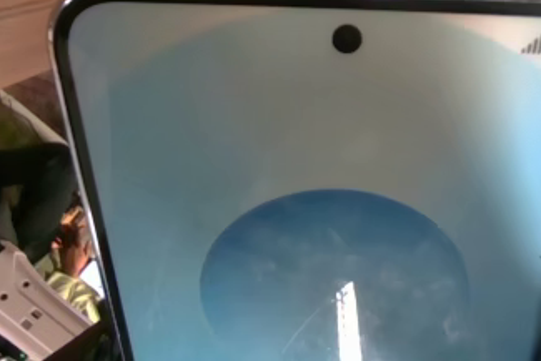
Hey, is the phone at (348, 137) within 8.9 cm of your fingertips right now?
Yes.
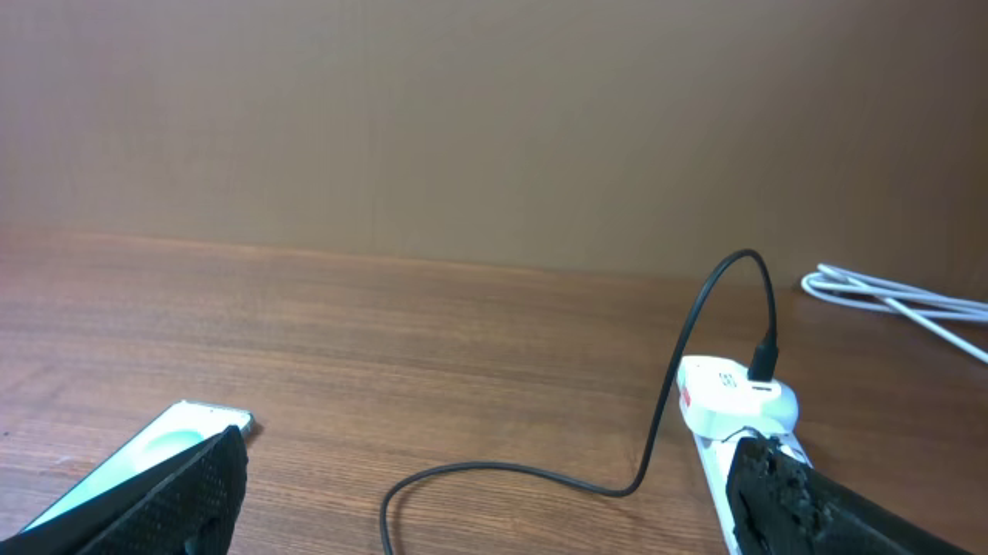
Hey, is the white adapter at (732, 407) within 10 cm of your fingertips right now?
No.
